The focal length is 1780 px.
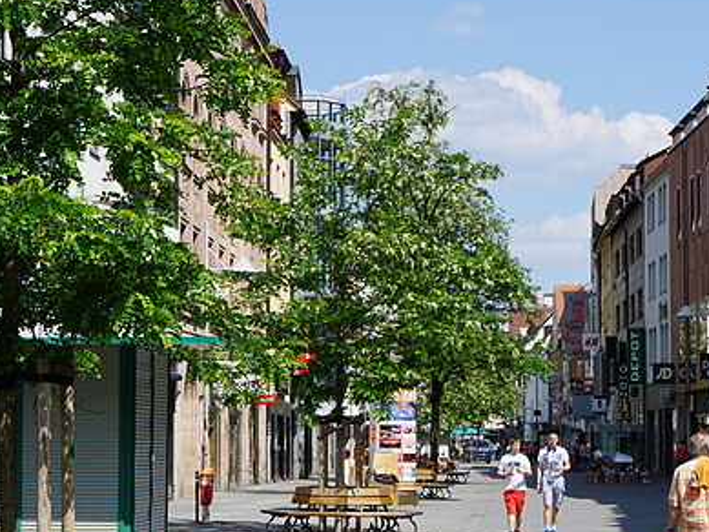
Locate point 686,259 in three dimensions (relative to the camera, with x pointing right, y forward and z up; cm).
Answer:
(1320, 7024, 26)

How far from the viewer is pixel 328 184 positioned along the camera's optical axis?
38080 millimetres

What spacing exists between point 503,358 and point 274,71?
3949 centimetres

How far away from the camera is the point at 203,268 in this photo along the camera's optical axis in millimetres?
11378

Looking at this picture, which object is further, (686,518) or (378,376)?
(378,376)

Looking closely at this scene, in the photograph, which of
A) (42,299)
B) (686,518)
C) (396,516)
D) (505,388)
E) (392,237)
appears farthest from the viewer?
(505,388)

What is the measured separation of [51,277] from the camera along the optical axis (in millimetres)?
10294

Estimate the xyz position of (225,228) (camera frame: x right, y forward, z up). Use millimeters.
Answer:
(-1098, 15231, 317)

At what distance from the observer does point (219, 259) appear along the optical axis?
66019 mm

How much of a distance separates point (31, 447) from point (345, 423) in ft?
65.9

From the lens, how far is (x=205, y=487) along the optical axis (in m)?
35.8

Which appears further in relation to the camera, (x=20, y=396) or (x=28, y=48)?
(x=20, y=396)

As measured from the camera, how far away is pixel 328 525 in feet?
115

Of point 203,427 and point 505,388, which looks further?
point 505,388

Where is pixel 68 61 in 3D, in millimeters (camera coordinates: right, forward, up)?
(-1661, 10475, 1192)

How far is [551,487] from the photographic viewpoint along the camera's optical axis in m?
30.2

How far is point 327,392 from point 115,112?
79.9 ft

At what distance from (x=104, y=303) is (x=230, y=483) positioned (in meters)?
53.8

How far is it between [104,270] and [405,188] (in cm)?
3263

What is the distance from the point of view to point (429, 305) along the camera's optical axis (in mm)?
36278

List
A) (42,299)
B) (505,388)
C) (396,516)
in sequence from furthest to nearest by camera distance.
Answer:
(505,388) > (396,516) > (42,299)

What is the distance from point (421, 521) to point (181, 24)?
27713 millimetres

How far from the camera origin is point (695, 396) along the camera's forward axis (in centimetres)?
7023
